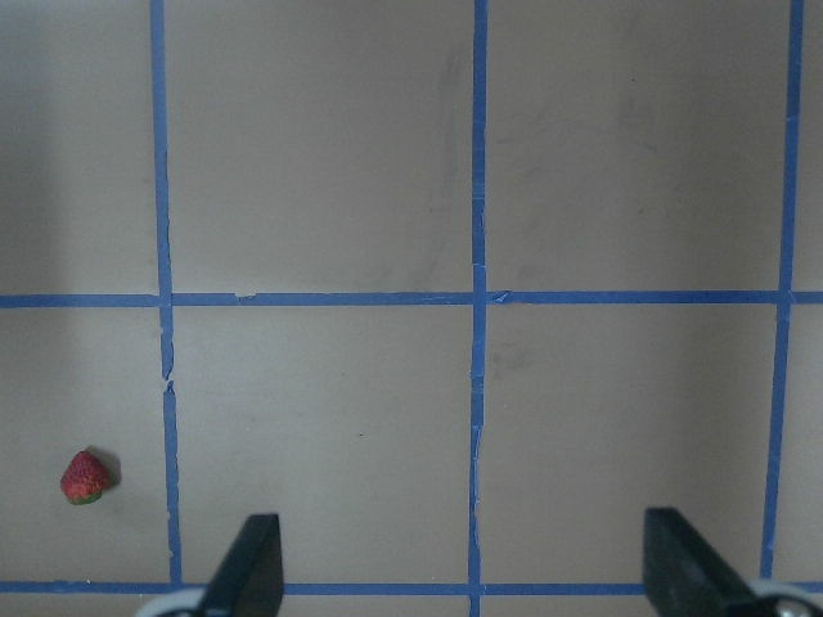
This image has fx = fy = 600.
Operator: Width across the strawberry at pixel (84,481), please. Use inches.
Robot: 1.2in
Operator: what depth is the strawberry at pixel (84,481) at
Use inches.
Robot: 17.8in
